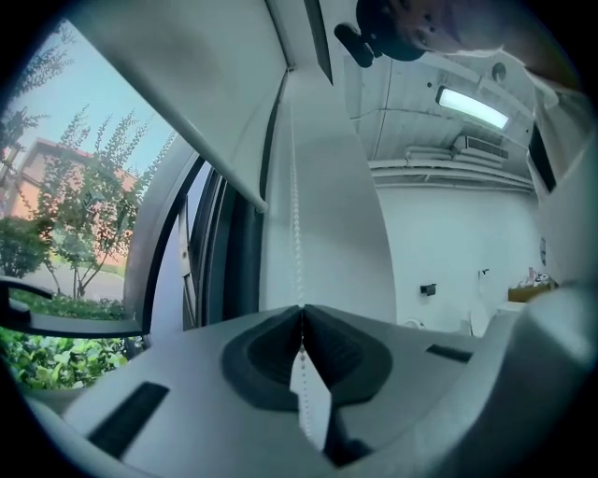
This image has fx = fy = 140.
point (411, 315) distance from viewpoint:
130 cm
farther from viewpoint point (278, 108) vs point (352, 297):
point (278, 108)
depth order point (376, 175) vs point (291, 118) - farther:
point (376, 175)
